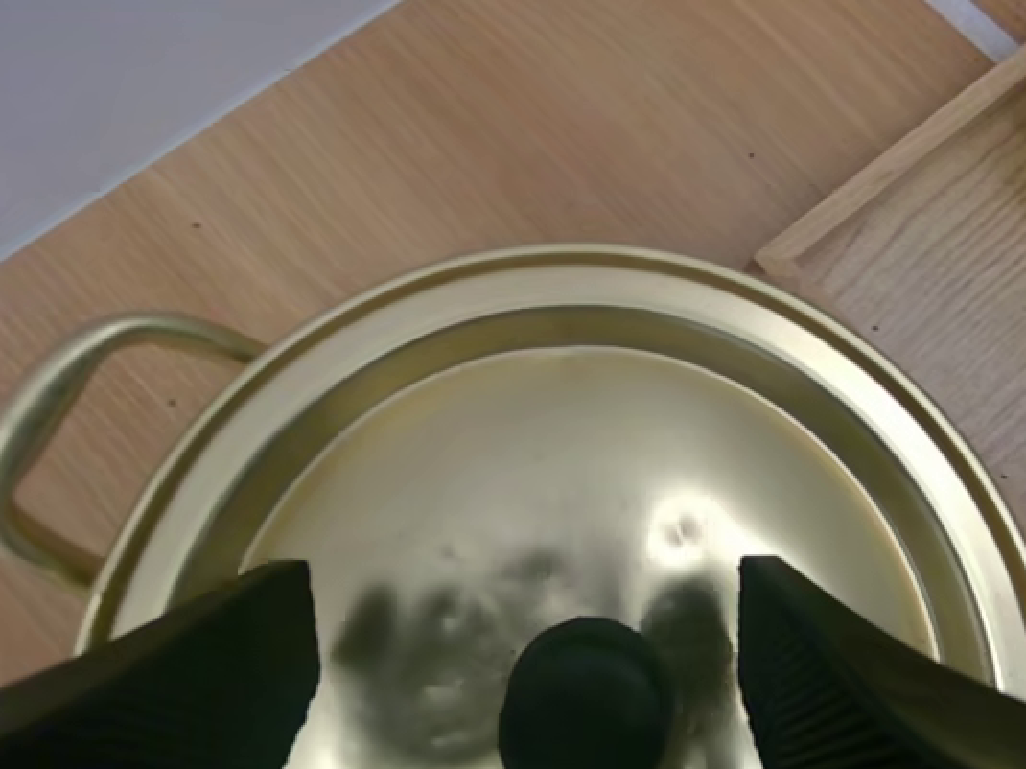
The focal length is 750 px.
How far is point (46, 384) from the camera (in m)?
0.121
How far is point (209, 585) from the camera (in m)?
0.133
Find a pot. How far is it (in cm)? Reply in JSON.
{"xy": [591, 465], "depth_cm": 14.0}
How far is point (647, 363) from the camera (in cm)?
14.9
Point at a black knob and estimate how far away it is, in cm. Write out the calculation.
Location: (587, 720)
Endpoints: (505, 699), (667, 742)
Apparent size = sqrt((667 - 505)^2 + (742 - 699)^2) = 168 px
Physical size: about 2.4 cm
Distance from the camera = focal length * physical size / apparent size = 750 * 2.4 / 168 = 10.7 cm
